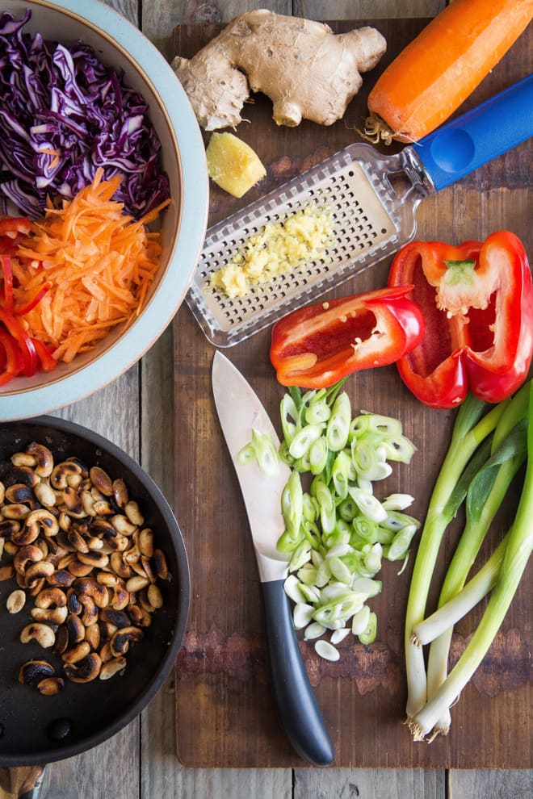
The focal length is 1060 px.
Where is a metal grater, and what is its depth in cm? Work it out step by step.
Pixel: (349, 254)
Edges: (196, 317), (412, 165)
Size in the image = sqrt((412 - 196)**2 + (317 - 165)**2) = 264 px
Physical size ~ 16.7 cm
Distance = focal length * physical size / size in the image = 1060 * 16.7 / 264 = 67.1 cm
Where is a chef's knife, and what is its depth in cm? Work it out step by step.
Pixel: (270, 561)
Edges: (225, 357), (312, 764)
Size in the image = sqrt((312 - 225)**2 + (764 - 357)**2) = 416 px
Physical size ~ 26.0 cm
Distance = focal length * physical size / size in the image = 1060 * 26.0 / 416 = 66.2 cm
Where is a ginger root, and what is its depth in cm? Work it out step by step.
Pixel: (278, 69)
Edges: (179, 80), (381, 56)
Size in the image = sqrt((381 - 179)**2 + (80 - 56)**2) = 203 px
Physical size ~ 12.4 cm
Distance = focal length * physical size / size in the image = 1060 * 12.4 / 203 = 64.7 cm
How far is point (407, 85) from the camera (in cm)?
63.9
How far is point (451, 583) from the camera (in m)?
0.666
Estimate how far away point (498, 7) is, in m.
0.628
